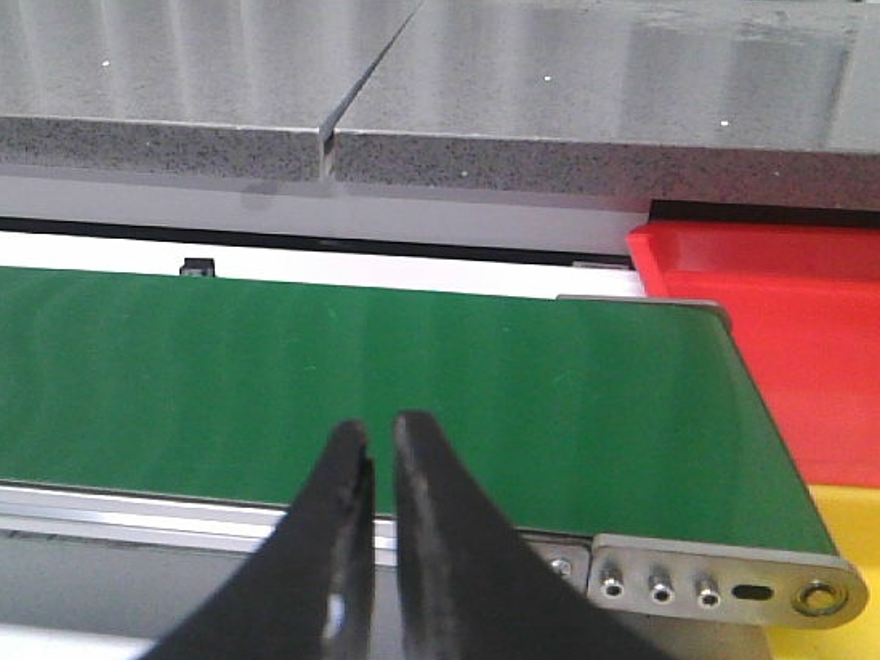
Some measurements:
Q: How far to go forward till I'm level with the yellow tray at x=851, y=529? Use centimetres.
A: 16.7 centimetres
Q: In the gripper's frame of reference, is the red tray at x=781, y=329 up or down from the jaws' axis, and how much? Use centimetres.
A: down: 13.6 centimetres
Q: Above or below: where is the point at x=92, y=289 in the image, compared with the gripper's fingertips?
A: above
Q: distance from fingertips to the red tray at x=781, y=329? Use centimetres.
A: 43.9 centimetres
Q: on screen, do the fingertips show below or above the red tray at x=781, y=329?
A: below
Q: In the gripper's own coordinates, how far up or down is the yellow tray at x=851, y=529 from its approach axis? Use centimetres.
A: down: 14.3 centimetres
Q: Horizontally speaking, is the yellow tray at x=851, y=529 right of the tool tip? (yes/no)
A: yes
